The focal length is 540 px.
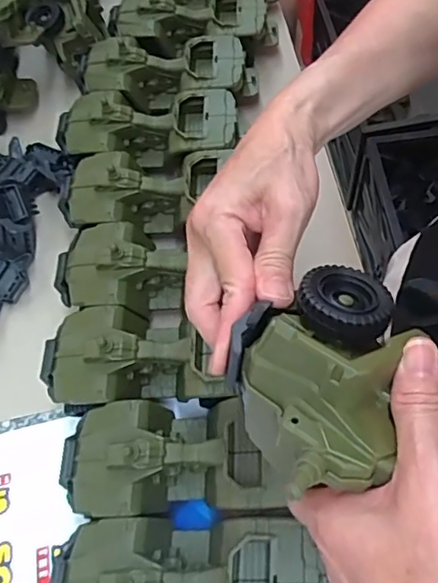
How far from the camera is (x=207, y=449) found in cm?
43.8

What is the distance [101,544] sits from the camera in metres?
0.42

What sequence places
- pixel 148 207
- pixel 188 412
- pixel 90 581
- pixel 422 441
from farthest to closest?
pixel 148 207
pixel 188 412
pixel 90 581
pixel 422 441

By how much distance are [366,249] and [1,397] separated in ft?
3.09

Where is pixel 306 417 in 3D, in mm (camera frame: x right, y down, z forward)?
(38, 50, 229)

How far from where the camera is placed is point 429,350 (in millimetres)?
217

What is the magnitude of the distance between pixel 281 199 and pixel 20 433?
363mm

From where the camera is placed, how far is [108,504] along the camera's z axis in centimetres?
42.7

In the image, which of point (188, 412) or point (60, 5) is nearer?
point (188, 412)

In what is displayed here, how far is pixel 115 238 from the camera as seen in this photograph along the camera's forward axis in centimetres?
50.2

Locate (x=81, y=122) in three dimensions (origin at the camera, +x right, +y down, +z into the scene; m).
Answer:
(-0.135, -0.175, 0.547)

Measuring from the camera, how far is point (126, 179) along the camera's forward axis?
504 mm

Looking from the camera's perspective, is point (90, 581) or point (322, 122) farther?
point (90, 581)

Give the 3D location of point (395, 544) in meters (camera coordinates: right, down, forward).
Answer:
(0.064, 0.087, 0.197)

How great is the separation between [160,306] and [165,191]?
0.11 metres

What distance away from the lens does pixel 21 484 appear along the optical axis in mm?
509

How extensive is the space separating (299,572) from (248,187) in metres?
0.28

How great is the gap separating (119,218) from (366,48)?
29.1 cm

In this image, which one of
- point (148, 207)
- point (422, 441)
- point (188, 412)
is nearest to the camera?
point (422, 441)

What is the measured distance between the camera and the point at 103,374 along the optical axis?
45.6 cm

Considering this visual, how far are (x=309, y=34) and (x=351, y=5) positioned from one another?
326 mm

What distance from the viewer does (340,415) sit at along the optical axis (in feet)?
0.72

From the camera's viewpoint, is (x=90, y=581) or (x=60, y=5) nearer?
(x=90, y=581)
